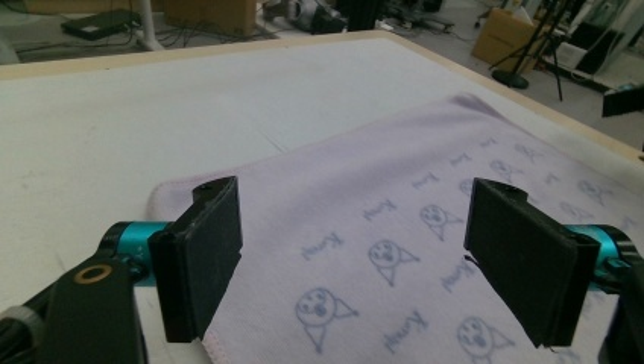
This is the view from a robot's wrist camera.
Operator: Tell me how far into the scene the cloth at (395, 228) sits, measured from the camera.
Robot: 21.2 centimeters
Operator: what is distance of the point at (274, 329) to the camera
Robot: 15.0 centimeters
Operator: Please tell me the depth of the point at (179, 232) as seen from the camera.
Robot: 6.7 centimeters
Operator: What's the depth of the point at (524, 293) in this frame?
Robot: 7.6 centimeters
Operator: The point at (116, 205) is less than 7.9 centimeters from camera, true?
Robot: No
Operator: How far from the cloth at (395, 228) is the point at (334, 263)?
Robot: 5.1 centimeters
